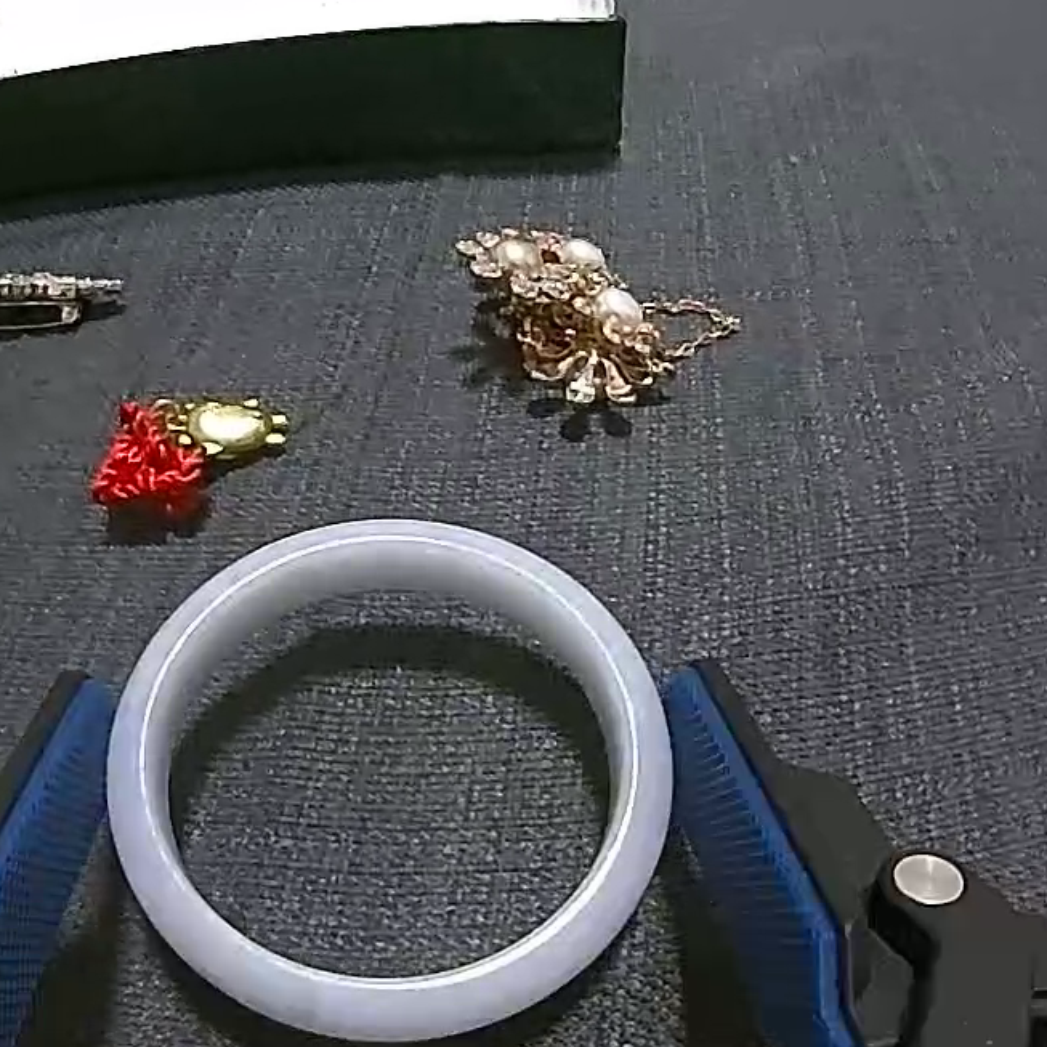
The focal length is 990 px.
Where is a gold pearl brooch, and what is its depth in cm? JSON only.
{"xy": [584, 316], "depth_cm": 17.3}
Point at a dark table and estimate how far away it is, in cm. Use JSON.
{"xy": [1018, 486], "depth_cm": 14.8}
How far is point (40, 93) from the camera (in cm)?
22.5
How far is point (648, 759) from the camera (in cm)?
10.9
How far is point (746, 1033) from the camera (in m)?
0.10
